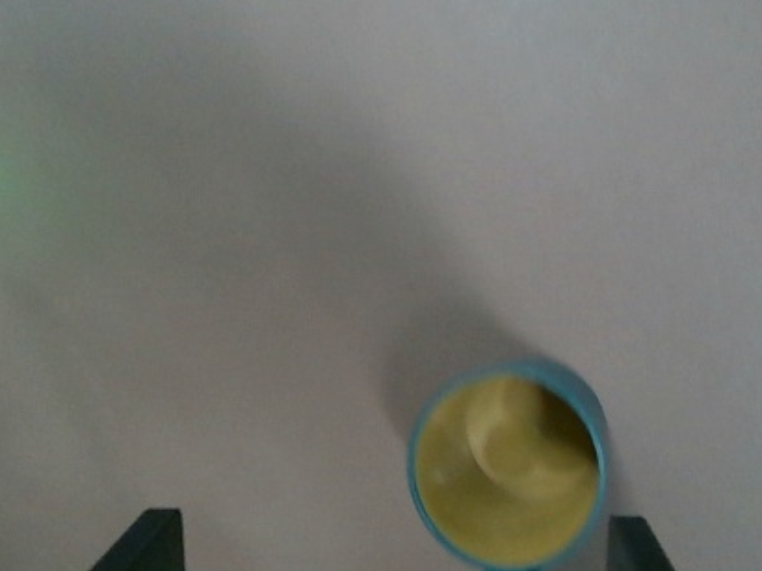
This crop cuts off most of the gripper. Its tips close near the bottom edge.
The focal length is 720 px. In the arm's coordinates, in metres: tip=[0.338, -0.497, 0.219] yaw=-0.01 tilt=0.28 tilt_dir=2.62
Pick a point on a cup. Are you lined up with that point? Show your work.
Cup: at (504, 451)
Spot straight below the gripper: (527, 416)
Gap right in the picture ≈ -0.013 m
Gap up in the picture ≈ -0.019 m
Picture right, in the arm's axes = (cos(yaw), sin(yaw)) = (cos(-0.01), sin(-0.01)) = (1.000, -0.010)
Picture up, in the arm's axes = (-sin(yaw), cos(yaw)) = (0.010, 1.000)
Move = gap right × picture right + gap up × picture up = -0.013 × (1.000, -0.010) + (-0.019) × (0.010, 1.000) = (-0.013, -0.019) m
Target = tip + move = (0.338, -0.497) + (-0.013, -0.019) = (0.325, -0.516) m
Length of the move = √((-0.013)² + (-0.019)²) = 0.023 m
Lined up (within 0.02 m)? 0.023 ≥ 0.02, so no
